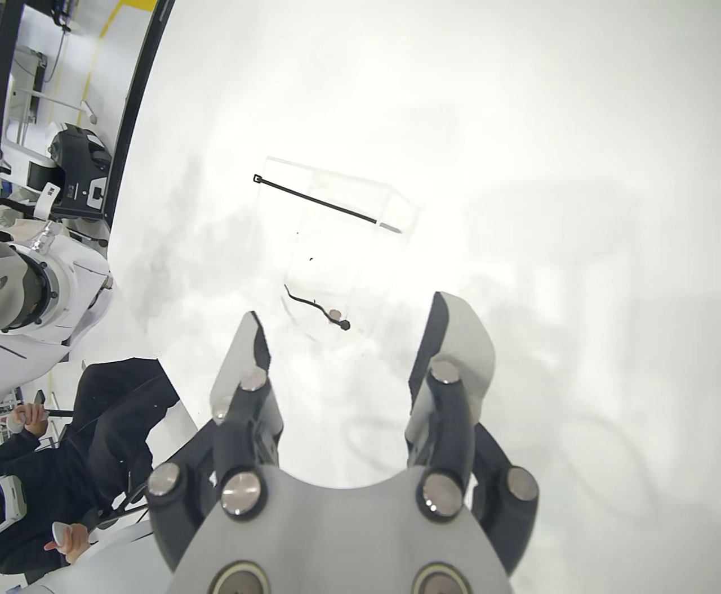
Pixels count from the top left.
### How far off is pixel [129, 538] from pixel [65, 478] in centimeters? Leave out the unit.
86.5

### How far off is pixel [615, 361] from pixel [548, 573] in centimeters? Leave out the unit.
12.3

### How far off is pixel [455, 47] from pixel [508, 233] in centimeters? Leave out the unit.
11.2

